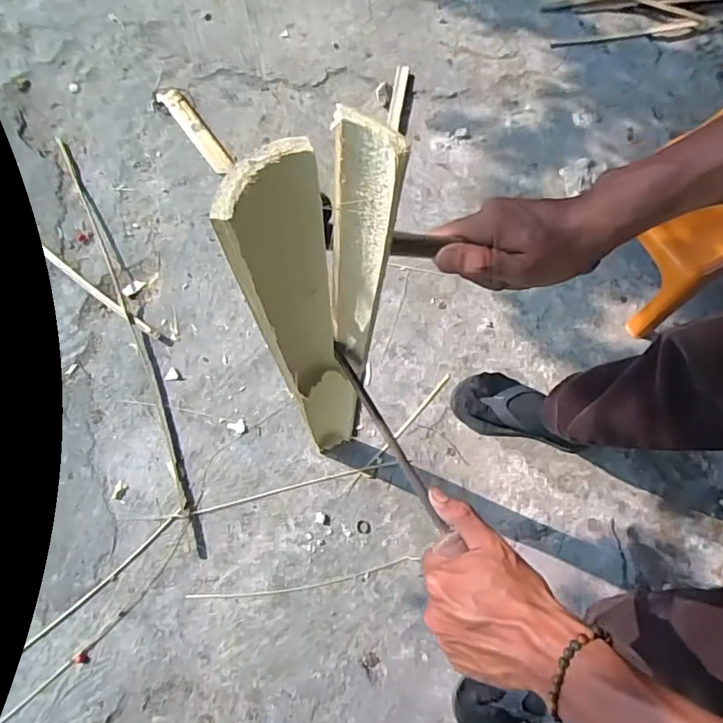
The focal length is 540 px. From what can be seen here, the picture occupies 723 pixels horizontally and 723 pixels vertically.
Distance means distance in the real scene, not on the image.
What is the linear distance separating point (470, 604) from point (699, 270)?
879 mm

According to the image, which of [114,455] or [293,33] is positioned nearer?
[114,455]

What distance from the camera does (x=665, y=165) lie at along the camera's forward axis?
36.4 centimetres

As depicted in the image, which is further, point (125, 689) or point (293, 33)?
point (293, 33)

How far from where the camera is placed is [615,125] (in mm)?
1362

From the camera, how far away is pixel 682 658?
679 millimetres

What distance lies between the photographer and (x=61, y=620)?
3.196 feet

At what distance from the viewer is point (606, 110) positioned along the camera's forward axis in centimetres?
136.8

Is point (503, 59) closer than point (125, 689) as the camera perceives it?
No

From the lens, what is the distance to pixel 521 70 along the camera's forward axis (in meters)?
1.386

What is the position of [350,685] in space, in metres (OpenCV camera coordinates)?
(-0.019, 0.573, 0.962)

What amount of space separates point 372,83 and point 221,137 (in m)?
0.397

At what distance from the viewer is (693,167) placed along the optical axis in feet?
1.161

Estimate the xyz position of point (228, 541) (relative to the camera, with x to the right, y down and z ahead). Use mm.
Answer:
(-252, 340, 1027)

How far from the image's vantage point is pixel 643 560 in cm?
106.1

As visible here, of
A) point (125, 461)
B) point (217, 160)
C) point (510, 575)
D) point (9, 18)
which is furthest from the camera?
point (9, 18)

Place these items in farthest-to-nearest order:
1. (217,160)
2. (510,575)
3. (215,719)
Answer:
1. (217,160)
2. (215,719)
3. (510,575)

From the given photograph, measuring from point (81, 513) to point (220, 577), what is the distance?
0.942 feet

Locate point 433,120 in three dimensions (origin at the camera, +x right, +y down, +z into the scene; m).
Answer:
(0.176, -0.590, 1.335)

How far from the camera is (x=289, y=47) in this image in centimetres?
136.0

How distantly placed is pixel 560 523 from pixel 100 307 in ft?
3.420

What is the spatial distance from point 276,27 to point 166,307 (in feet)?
2.585

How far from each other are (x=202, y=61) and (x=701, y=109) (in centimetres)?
125.6
